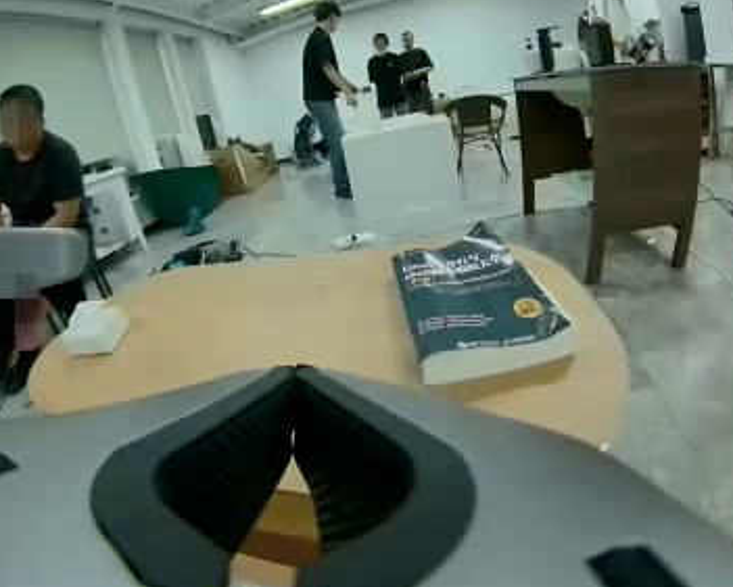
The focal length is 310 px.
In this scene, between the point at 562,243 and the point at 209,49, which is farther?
the point at 209,49

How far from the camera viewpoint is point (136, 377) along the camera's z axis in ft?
1.377

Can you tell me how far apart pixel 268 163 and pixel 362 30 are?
106.90 inches

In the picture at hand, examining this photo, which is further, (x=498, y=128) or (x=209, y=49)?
(x=209, y=49)

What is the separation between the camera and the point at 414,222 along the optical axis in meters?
1.983

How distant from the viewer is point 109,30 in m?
1.837

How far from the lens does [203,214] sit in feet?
9.850

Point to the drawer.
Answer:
[270, 523]

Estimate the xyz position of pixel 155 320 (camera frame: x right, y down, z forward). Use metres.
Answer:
(-0.416, 0.075, 0.556)

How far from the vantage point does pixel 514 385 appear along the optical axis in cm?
34.7

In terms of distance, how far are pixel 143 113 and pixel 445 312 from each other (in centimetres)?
391.4

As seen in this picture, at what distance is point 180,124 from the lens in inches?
131.74

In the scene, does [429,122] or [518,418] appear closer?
[518,418]

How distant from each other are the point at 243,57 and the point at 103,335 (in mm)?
5623

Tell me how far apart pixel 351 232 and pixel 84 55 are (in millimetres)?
3345

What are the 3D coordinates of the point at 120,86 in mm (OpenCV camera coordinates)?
(-2655, -2154, 2235)

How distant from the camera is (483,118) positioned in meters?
2.238

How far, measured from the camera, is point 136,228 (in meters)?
2.222
